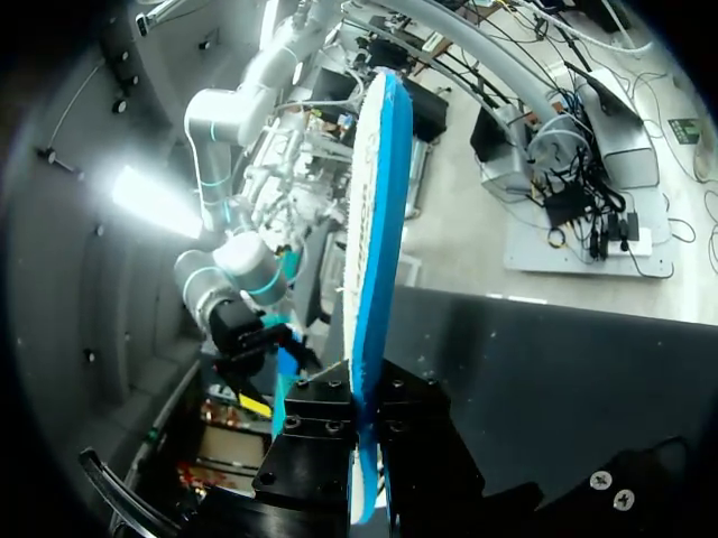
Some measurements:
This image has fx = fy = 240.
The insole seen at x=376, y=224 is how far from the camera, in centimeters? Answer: 6 cm, roughly.
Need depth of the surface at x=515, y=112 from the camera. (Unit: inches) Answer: Depth: 28 in.
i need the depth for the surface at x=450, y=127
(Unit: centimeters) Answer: 166 cm.
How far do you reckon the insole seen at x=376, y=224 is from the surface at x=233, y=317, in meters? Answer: ~0.32 m
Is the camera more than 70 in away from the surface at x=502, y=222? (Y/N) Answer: N.
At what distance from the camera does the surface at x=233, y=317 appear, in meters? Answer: The camera is 0.30 m from the surface at x=233, y=317.
